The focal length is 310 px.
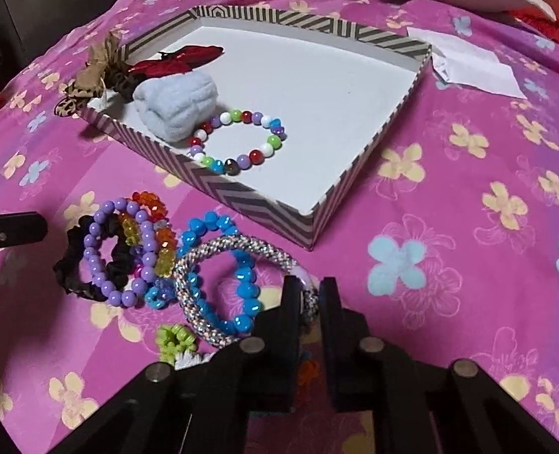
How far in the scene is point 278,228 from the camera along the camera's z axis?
16.6cm

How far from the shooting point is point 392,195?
0.180 metres

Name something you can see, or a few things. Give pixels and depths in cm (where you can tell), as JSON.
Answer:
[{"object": "multicolour bead bracelet", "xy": [238, 141]}, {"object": "leopard-print bow", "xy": [85, 86], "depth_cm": 21.5}, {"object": "silver rope bracelet", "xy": [203, 270]}, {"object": "black scrunchie", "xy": [74, 264], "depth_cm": 17.6}, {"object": "purple bead bracelet", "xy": [119, 250]}, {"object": "red bow", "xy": [179, 61], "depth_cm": 25.3}]

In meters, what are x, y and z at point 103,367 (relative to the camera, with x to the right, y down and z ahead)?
(-0.103, 0.083, 0.142)

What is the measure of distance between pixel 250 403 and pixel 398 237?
0.130m

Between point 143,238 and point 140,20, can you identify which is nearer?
point 143,238

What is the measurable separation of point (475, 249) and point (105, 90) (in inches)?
12.65

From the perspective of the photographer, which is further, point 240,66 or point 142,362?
point 240,66

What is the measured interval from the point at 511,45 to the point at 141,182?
1.690 feet

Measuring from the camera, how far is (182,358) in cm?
13.3

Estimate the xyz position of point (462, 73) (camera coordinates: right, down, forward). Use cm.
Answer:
(18.9, -15.9, 24.5)

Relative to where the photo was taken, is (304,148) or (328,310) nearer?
(328,310)

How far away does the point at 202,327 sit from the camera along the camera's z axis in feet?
0.420

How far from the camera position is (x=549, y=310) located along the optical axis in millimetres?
125

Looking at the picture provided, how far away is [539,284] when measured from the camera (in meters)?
0.135

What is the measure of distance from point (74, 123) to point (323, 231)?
1.009 ft

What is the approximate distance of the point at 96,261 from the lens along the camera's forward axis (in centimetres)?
17.0

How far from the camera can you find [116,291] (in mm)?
155
